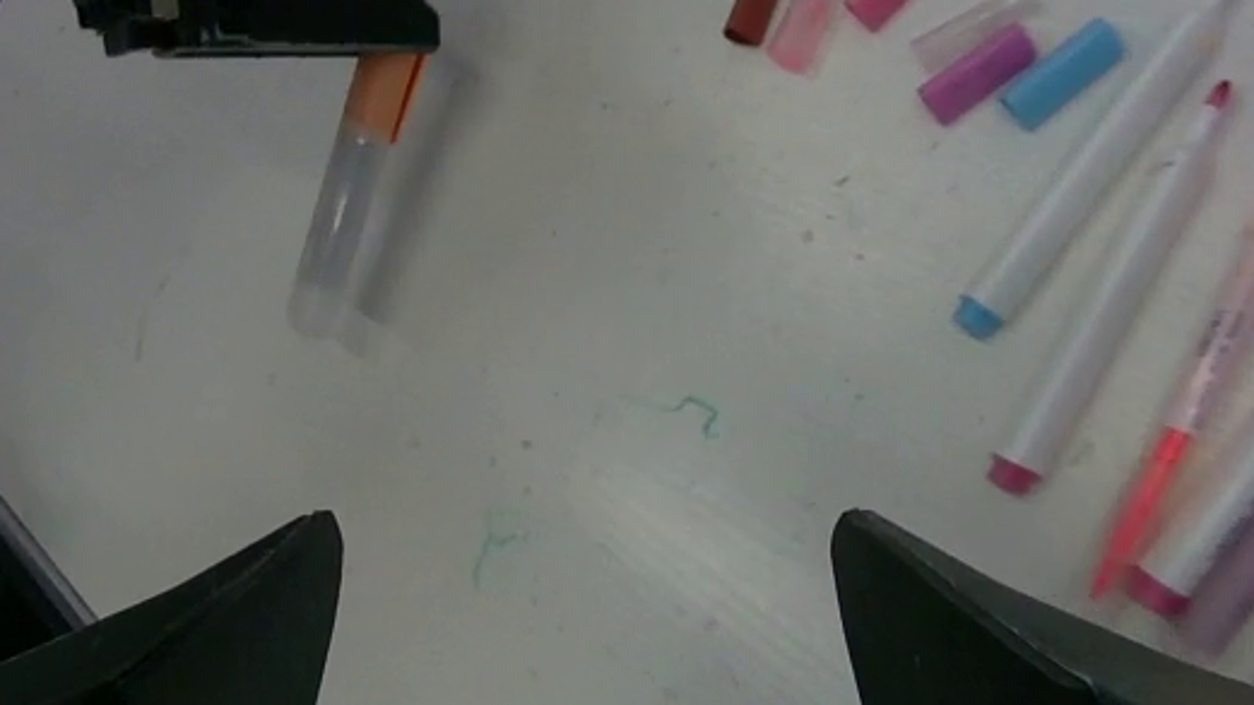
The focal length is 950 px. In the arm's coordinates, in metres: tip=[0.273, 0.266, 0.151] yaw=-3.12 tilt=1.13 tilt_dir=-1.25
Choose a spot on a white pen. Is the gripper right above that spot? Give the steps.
White pen: pixel (1004, 285)
Spot straight below the gripper: (848, 513)
Offset right in the picture ≈ 0.046 m
Offset up in the picture ≈ 0.057 m
Picture right, in the arm's axes = (cos(yaw), sin(yaw)) = (cos(-3.12), sin(-3.12)) = (-1.000, -0.022)
Picture up, in the arm's axes = (-sin(yaw), cos(yaw)) = (0.022, -1.000)
Move = offset right × picture right + offset up × picture up = 0.046 × (-1.000, -0.022) + 0.057 × (0.022, -1.000) = (-0.045, -0.058) m
New position = tip + move = (0.273, 0.266) + (-0.045, -0.058) = (0.228, 0.208) m
Length of the move = √((-0.045)² + (-0.058)²) = 0.073 m
Lined up (within 0.02 m)? 0.073 ≥ 0.02, so no
